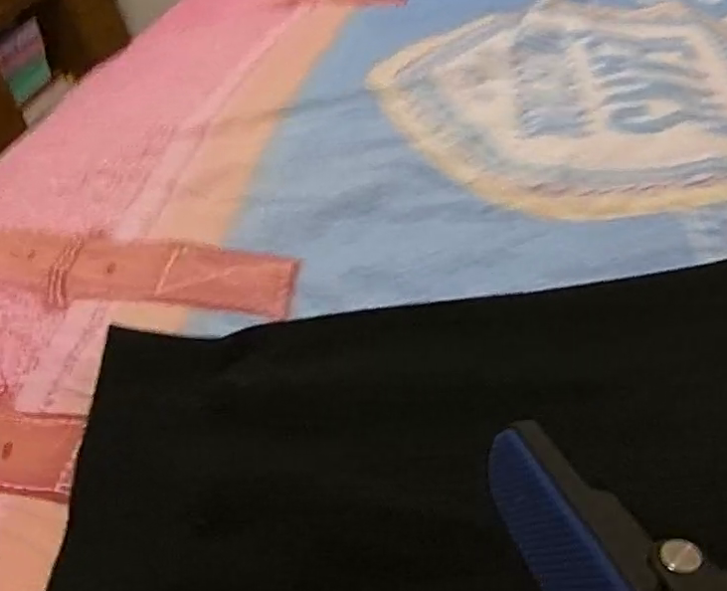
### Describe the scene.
A plain black cloth lies on a colorful printed sheet with pink, peach and blue areas, strap designs and a badge-like emblem. A blue and black gripper jaw reaches in from the lower right. Part of something brown and wooden-looking shows in the top left corner.

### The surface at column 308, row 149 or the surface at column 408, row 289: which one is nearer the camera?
the surface at column 408, row 289

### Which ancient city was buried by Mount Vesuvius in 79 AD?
Pompeii was buried by the eruption of Mount Vesuvius in 79 AD.

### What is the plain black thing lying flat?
A piece of dark fabric or clothing.

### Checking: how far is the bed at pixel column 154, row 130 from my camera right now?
40.6 centimetres

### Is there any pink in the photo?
Yes, there is pink on the printed fabric at the left.

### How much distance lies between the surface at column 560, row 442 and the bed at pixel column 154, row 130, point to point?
34.1 centimetres

